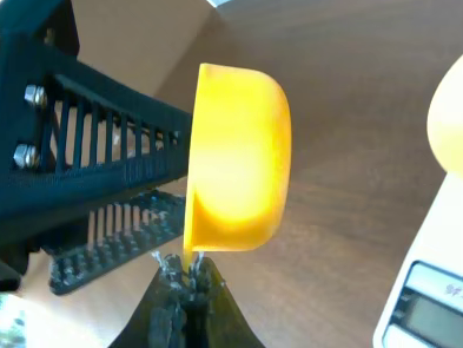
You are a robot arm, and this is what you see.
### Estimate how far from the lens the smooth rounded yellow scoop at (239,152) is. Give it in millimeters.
Around 97 mm.

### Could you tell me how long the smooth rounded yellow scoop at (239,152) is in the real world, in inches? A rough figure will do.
Best guess, 2 in.

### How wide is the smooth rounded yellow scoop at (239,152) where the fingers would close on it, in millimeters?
I'd say 26 mm.

